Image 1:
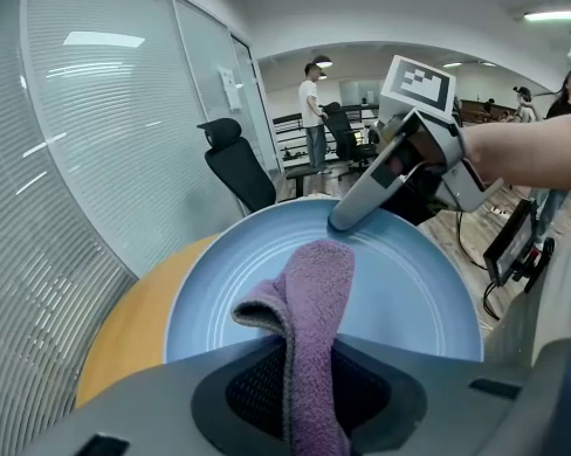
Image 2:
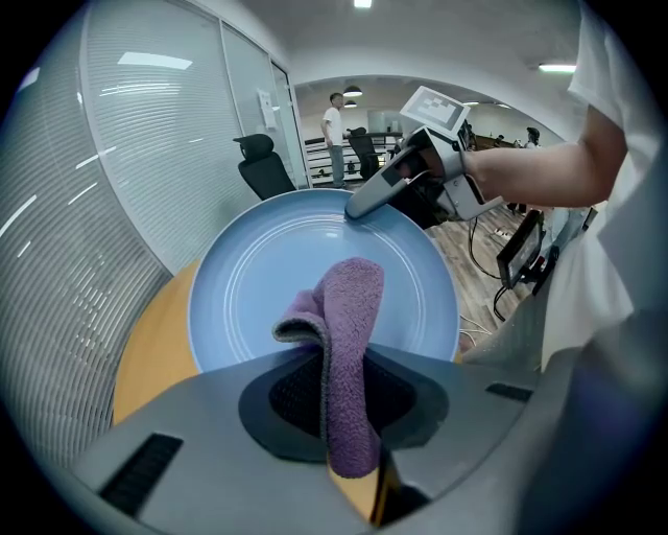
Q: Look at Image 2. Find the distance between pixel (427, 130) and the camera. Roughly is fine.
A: 11 cm.
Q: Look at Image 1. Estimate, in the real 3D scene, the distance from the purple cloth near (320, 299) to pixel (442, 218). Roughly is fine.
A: 199 cm.
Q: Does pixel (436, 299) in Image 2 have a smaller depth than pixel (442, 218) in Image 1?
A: Yes.
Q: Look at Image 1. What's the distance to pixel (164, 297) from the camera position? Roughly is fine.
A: 46 cm.
